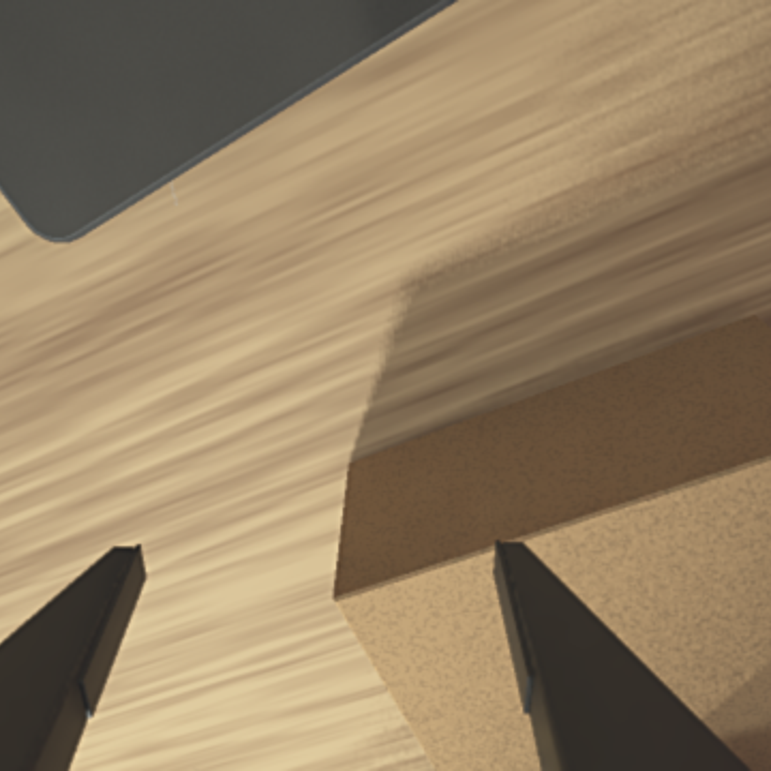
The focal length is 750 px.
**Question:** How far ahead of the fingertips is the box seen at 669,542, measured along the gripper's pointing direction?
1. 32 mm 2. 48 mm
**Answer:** 1.

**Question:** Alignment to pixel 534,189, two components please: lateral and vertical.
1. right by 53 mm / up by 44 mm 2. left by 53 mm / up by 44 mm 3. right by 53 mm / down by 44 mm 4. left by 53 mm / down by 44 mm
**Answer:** 1.

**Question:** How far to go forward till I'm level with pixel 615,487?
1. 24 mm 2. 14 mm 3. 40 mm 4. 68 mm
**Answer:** 3.

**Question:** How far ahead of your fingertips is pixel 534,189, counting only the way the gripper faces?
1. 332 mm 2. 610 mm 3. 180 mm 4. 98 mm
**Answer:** 4.

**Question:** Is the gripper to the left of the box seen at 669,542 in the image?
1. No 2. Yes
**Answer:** 2.

